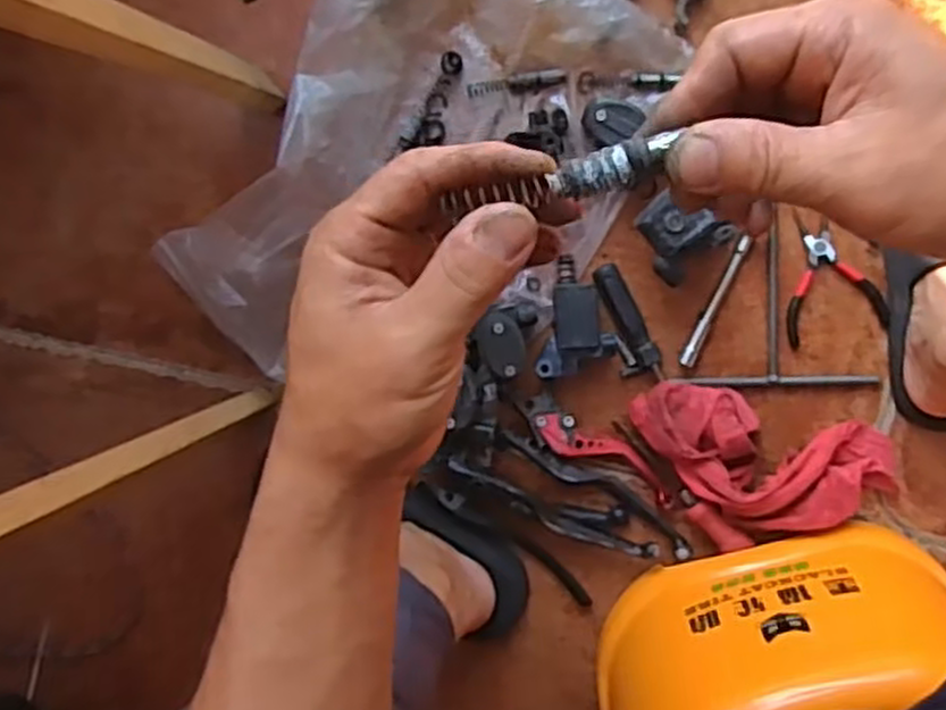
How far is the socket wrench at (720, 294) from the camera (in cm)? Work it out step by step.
Edges: (750, 235), (682, 371)
Physical span across the line of sight ≈ 13.1 cm
Span in the image = √((750 - 682)² + (371 - 235)²) = 152 px
Focal length ≈ 880 px
Depth = focal length × physical span / span in the image = 880 × 13.1 / 152 = 75.8 cm
